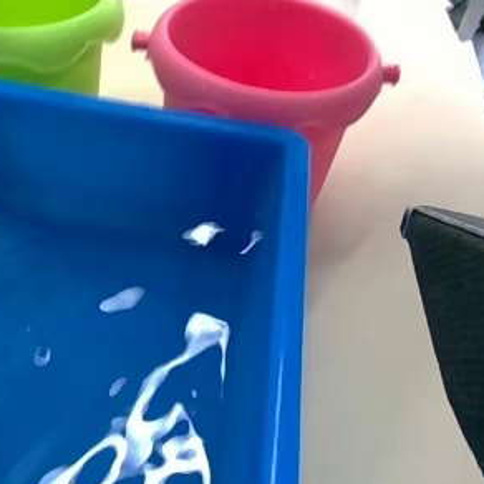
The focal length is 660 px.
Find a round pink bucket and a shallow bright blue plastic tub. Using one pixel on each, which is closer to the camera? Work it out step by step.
Round pink bucket: pixel (246, 55), depth ≈ 38.1 cm
Shallow bright blue plastic tub: pixel (53, 206), depth ≈ 33.4 cm
Compare the depths: 33.4 < 38.1
Closer to the camera: shallow bright blue plastic tub
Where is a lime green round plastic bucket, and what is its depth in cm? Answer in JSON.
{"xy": [50, 35], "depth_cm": 32.0}
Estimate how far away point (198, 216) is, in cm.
31.9
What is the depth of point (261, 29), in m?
0.37
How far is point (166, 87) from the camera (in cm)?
32.1
